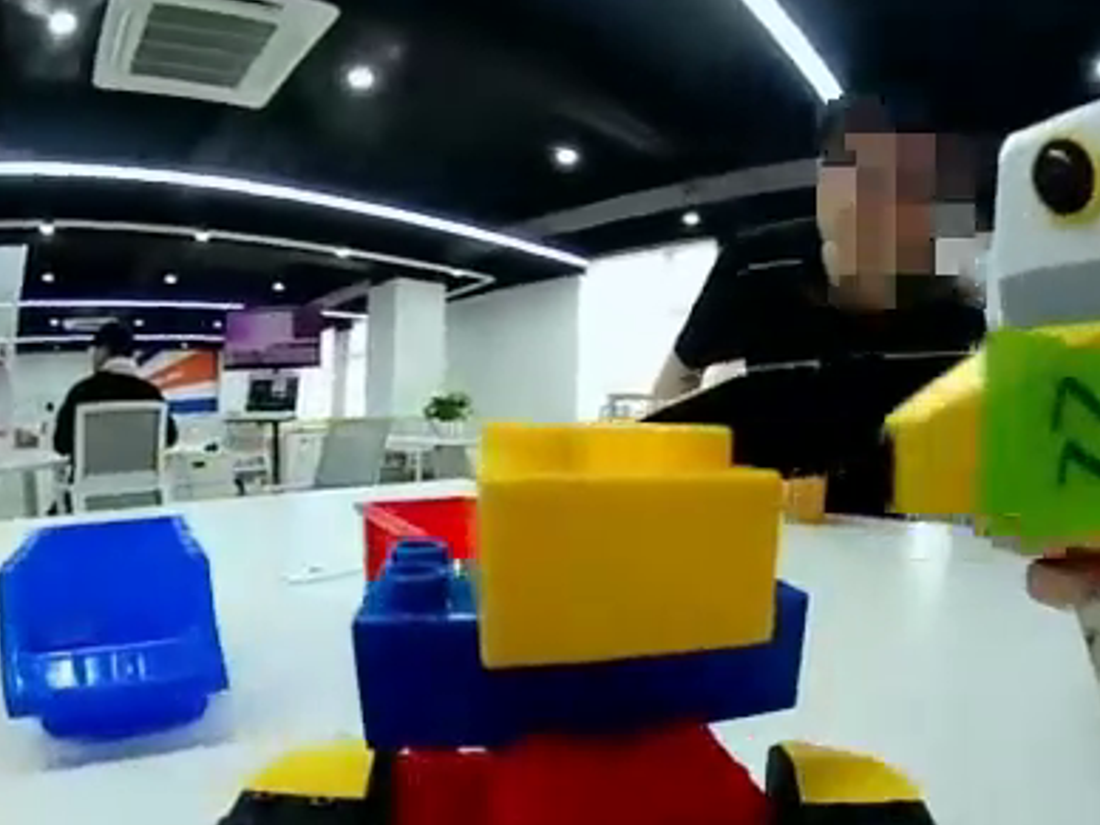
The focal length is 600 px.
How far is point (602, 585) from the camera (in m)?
0.075
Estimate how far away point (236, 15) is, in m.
1.510
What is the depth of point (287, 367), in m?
3.150
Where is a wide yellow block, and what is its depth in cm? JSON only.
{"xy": [625, 542], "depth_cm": 7.5}
